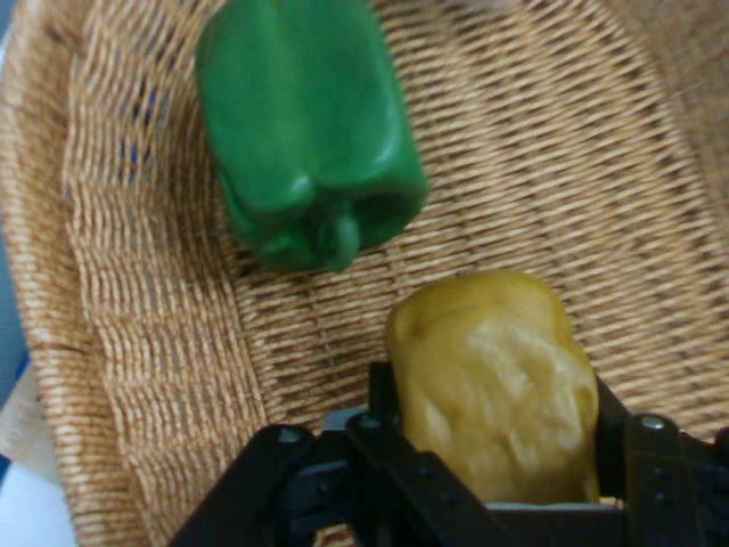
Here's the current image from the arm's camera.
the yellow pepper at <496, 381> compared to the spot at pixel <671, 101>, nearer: the yellow pepper at <496, 381>
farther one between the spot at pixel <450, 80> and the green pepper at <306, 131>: the spot at pixel <450, 80>
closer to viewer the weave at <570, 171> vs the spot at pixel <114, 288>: the spot at pixel <114, 288>
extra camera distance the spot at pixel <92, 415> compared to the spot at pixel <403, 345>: 37 millimetres
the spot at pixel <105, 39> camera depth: 237 millimetres
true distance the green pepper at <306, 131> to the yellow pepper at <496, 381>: 96 millimetres
